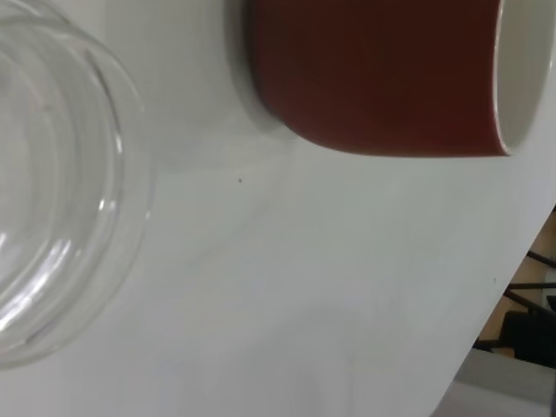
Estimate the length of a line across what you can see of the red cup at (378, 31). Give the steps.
Physical size ~ 11.2 cm
Opposite edges: (246, 31), (554, 31)
Apparent size = 554 - 246 = 308 px
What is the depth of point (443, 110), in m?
0.228
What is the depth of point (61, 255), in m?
0.199
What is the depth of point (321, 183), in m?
0.324
